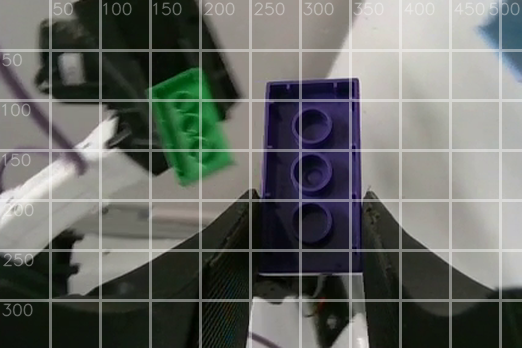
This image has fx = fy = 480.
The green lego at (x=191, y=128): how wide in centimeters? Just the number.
3.4
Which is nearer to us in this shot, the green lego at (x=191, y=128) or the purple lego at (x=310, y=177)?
purple lego
